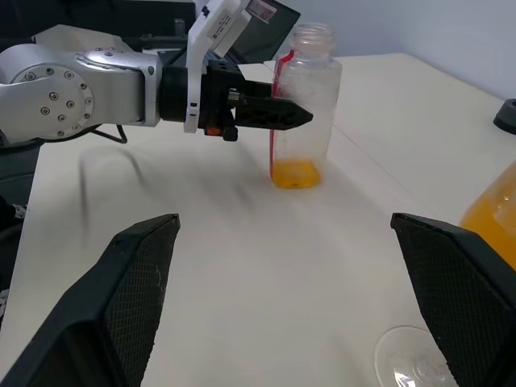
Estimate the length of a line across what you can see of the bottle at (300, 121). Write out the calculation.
Real size ≈ 15.8 cm
Edge pixels: (292, 188), (314, 23)
Size in pixels = √((314 − 292)² + (188 − 23)²) = 166 px
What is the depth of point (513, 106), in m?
0.494
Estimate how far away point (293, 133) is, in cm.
30.2
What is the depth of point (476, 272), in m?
0.066
